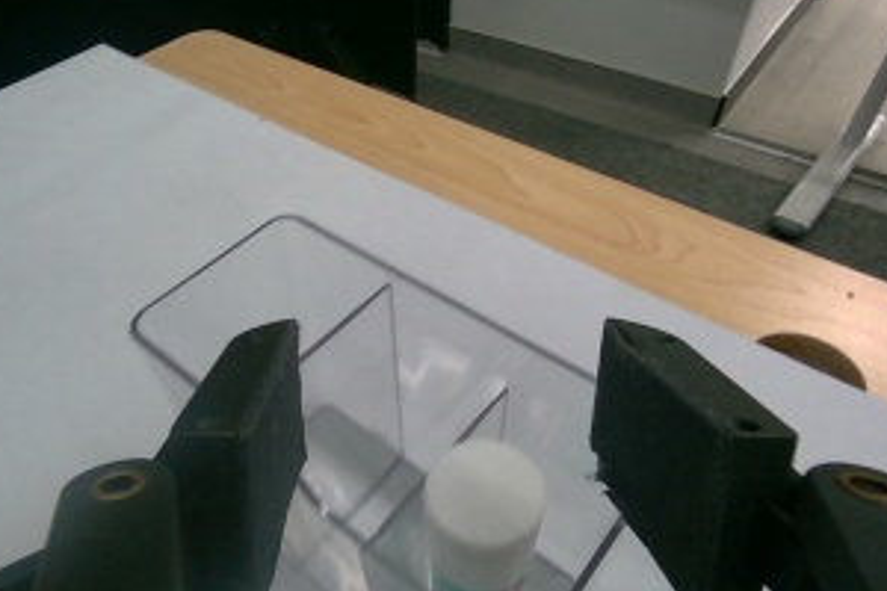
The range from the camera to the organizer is twenty-one centimetres.
